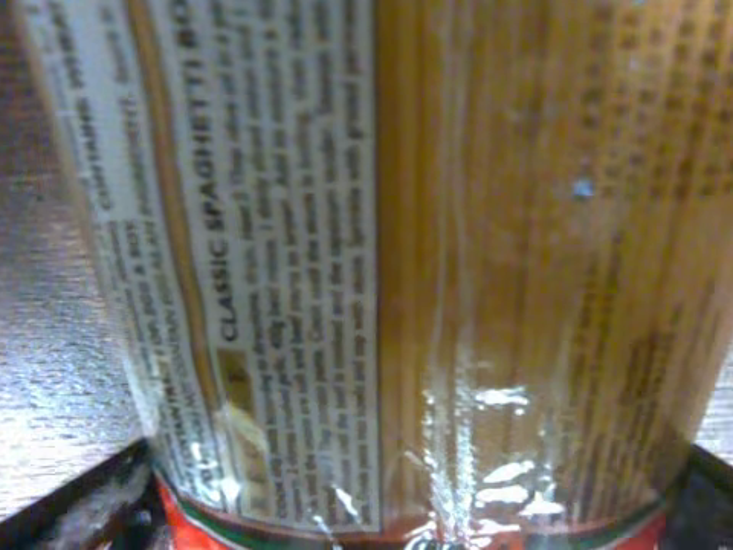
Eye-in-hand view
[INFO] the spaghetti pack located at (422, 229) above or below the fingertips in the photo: Above.
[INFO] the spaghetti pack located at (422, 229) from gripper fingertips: 0.062 metres.
